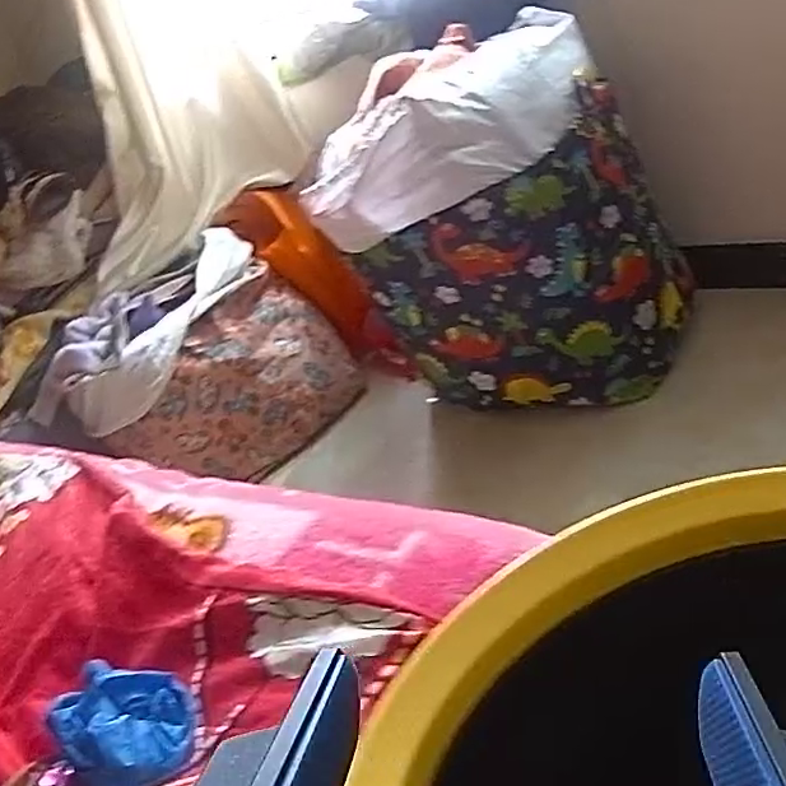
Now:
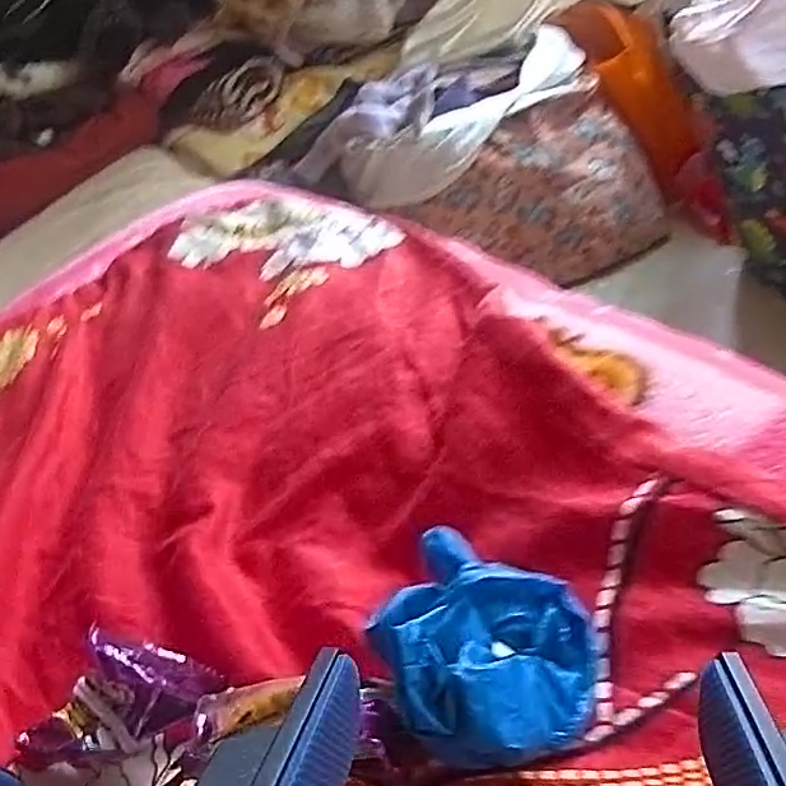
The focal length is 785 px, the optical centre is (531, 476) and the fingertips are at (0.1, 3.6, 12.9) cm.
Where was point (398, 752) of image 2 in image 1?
out of view
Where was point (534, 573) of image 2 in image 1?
[146, 671]
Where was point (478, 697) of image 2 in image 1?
[102, 740]
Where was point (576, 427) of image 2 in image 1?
[169, 574]
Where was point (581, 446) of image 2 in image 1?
[174, 585]
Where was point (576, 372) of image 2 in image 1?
[172, 537]
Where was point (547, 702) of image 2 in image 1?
[157, 742]
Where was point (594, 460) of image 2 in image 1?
[182, 592]
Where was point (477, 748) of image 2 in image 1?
[110, 772]
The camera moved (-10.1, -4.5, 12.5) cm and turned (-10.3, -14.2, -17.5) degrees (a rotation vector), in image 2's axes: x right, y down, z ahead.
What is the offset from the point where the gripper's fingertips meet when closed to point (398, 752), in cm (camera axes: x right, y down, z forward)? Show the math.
In image 1: out of view, so can't triangulate
Depth by eye ≈ 19.7 cm
Right of the camera ≈ -3.5 cm
Down from the camera ≈ 7.3 cm
Offset = (right, down, depth) - fingertips = (-3.5, 7.3, 19.7) - (0.1, 3.6, 12.9) = (-3.6, 3.7, 6.8) cm
Is that point where the fingertips would close? no
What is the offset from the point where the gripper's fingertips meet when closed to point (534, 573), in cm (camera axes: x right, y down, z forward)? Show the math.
In image 1: (146, 671)
Lens distortion: too large to triangulate
Depth by eye ≈ 22.9 cm
Right of the camera = (x - centre x) * depth / focal length = (534 - 531) * 22.9 / 785 = 0.1 cm
Down from the camera = (y - centre y) * depth / focal length = (573 - 476) * 22.9 / 785 = 2.8 cm
Offset = (right, down, depth) - fingertips = (0.1, 2.8, 22.9) - (0.1, 3.6, 12.9) = (0.0, -0.8, 10.0) cm
Is that point where the fingertips would close? no
